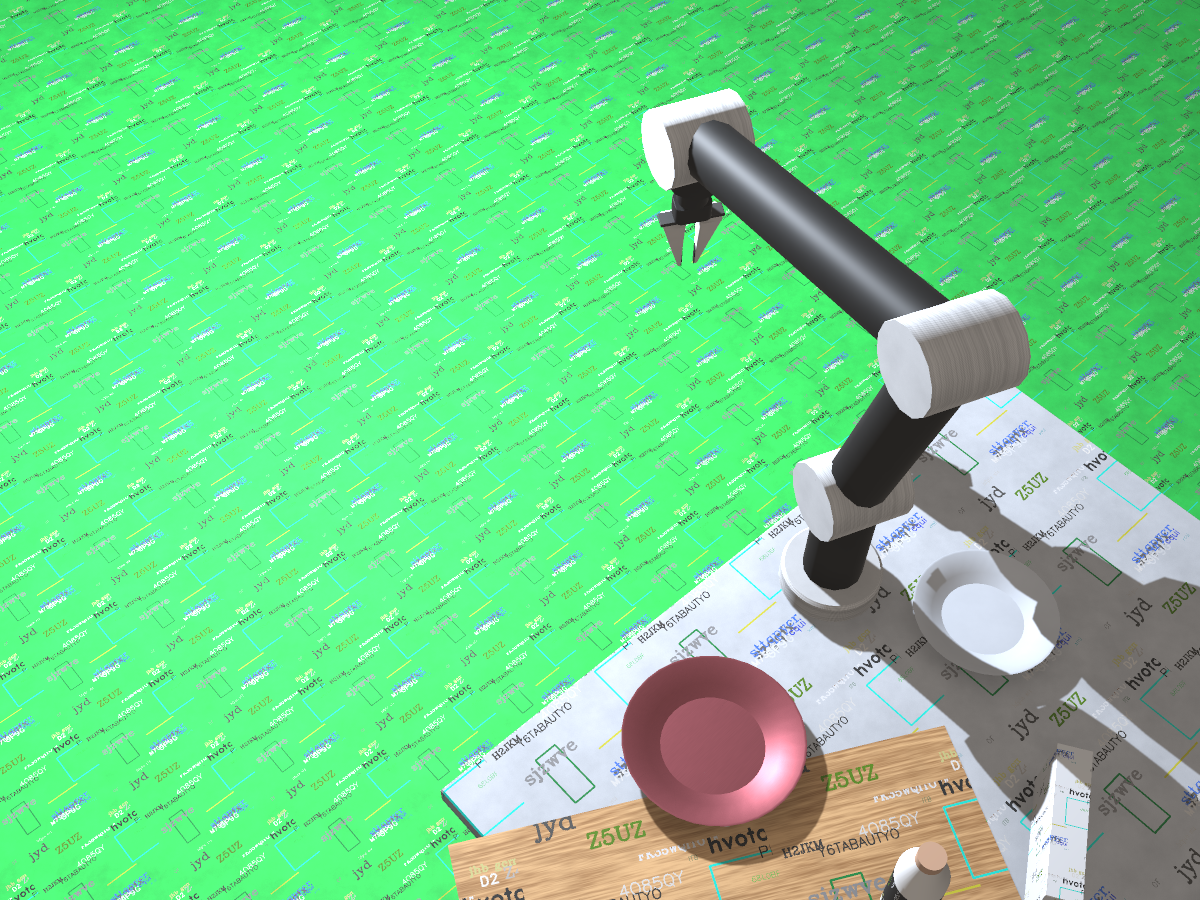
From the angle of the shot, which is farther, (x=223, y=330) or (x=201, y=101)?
(x=201, y=101)

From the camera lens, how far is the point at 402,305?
325.3 cm

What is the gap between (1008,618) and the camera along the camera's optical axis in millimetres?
1795

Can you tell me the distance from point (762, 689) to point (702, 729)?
0.09 metres

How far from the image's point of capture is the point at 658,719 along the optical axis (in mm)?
1700

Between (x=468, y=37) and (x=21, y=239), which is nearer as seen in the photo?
(x=21, y=239)

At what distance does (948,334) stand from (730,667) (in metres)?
0.58

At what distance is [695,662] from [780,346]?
156.9cm

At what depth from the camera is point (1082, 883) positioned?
1.50m

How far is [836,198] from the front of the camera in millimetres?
3485

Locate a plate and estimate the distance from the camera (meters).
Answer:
[986, 612], 1.799 meters

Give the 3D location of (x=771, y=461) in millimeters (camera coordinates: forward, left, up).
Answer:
(3004, -356, -24)

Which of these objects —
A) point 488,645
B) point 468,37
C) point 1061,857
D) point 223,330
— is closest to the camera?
point 1061,857

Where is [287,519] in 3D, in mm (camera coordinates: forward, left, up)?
(2898, 626, -139)

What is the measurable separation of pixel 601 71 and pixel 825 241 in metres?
2.42

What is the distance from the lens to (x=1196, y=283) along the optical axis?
10.933ft

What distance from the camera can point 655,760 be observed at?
1668mm

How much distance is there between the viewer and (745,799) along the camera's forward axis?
1.64 metres
